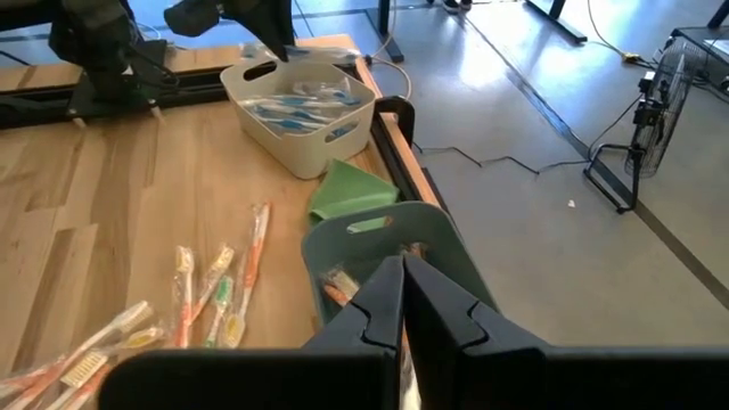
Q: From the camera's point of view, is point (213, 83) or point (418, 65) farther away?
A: Ranking point (418, 65) and point (213, 83) by depth, the farther comes out as point (418, 65).
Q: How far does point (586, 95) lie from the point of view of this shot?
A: The picture puts point (586, 95) at a depth of 2.17 meters.
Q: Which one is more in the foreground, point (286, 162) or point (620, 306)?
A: Point (286, 162) and point (620, 306) differ in depth, and the closer of them is point (286, 162).
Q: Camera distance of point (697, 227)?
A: The distance between the lens and point (697, 227) is 1.55 meters.
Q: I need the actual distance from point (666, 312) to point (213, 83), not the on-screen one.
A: From point (666, 312) to point (213, 83) it is 1.59 meters.
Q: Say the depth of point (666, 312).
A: Point (666, 312) sits 1.29 meters from the camera.
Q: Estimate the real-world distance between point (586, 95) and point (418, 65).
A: The direct distance between point (586, 95) and point (418, 65) works out to 1.02 meters.
